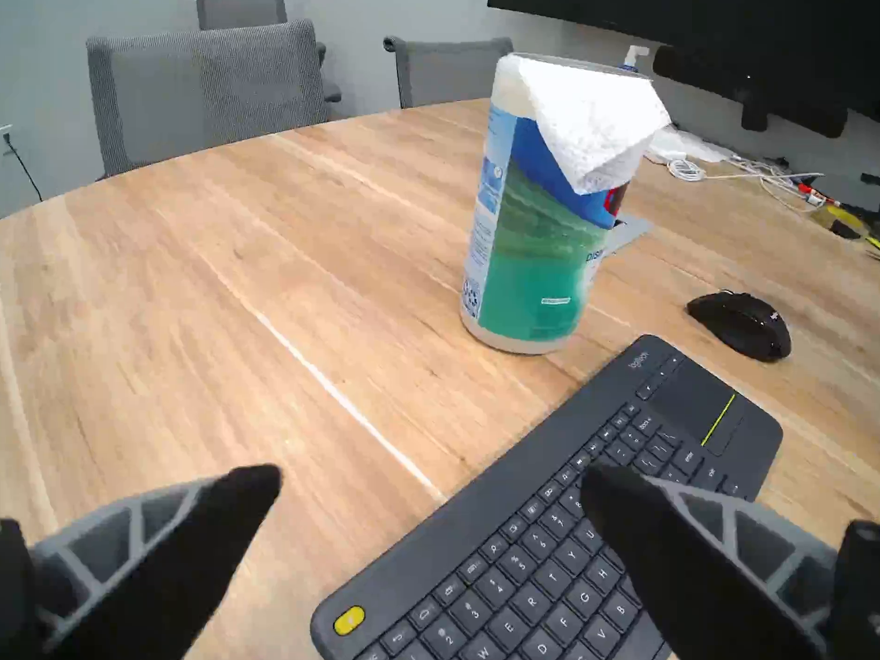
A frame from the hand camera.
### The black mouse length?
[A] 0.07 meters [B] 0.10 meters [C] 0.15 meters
B

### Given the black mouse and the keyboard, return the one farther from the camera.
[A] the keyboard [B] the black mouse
B

